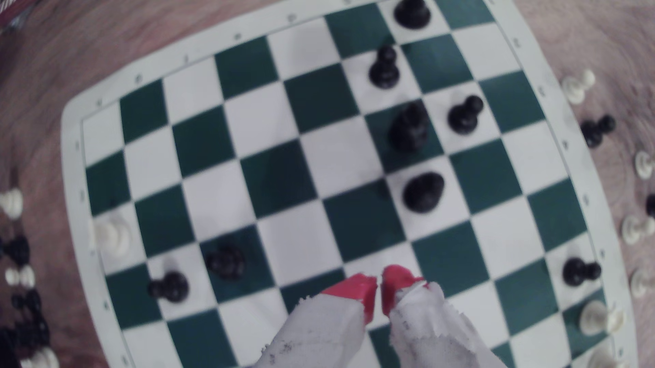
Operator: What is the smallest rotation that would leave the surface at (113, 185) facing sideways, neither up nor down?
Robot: 90°
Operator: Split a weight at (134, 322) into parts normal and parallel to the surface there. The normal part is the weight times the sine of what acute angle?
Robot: 90°
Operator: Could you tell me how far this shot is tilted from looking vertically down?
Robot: 12°
